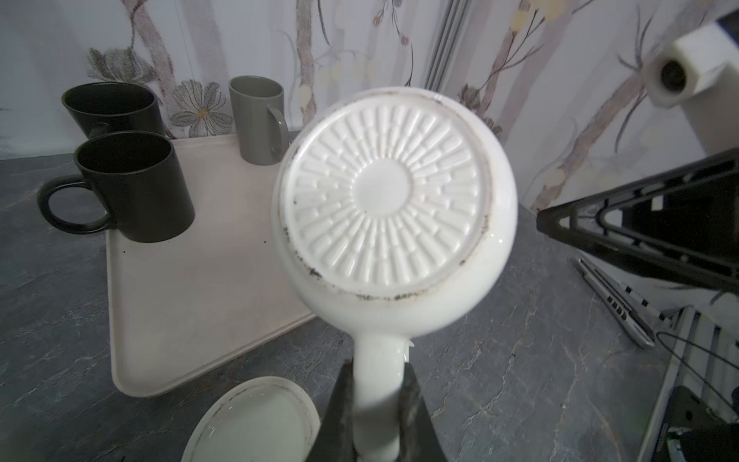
What's the z-distance of the surface at column 595, row 439 from the camera?
Options: 29 centimetres | 105 centimetres | 55 centimetres
Answer:
29 centimetres
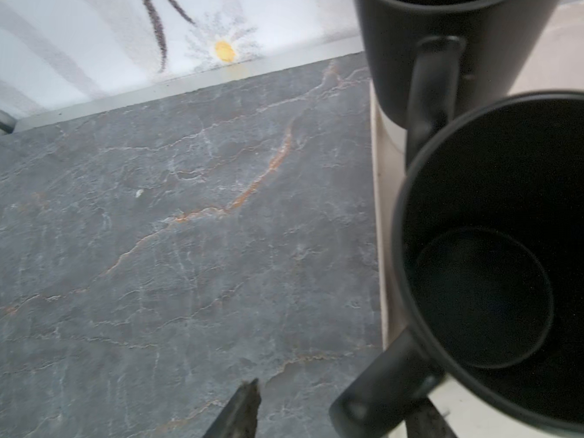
What's the z-distance of the surface at column 197, row 117 from the camera?
Options: 42 centimetres | 28 centimetres
Answer:
28 centimetres
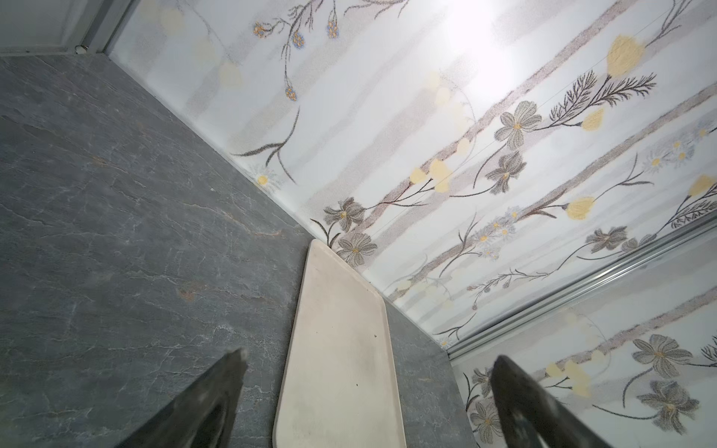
What's the z-distance of the surface at column 471, row 50 from the camera?
Options: 48 centimetres | 24 centimetres | 34 centimetres | 17 centimetres
Answer:
48 centimetres
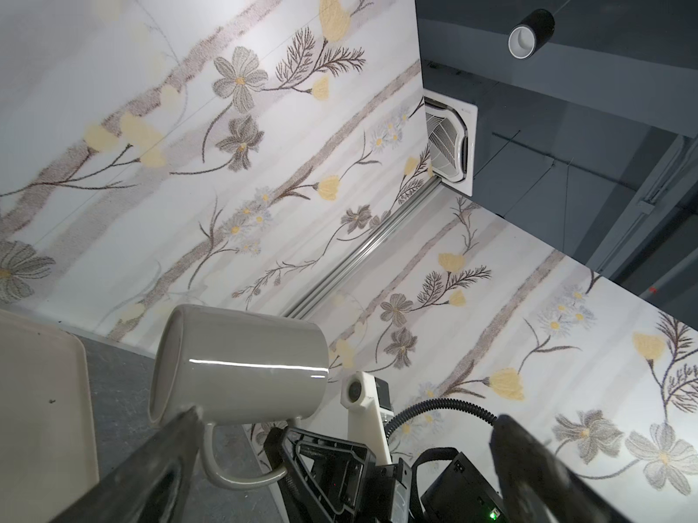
What's the z-distance of the surface at column 31, row 399 from the camera?
Options: 80 centimetres | 170 centimetres | 38 centimetres | 18 centimetres
Answer:
38 centimetres
